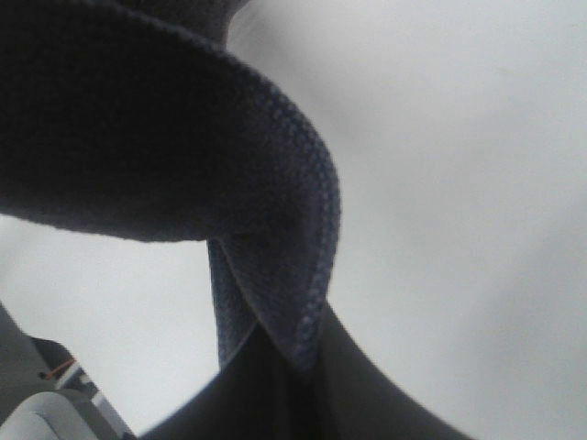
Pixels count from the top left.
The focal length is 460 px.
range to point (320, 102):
449 millimeters
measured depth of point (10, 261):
481 millimeters
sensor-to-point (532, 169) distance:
400 millimeters
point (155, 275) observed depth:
438 millimeters
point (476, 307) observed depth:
380 millimeters
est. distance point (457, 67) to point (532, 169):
119 millimeters
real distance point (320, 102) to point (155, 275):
230 millimeters
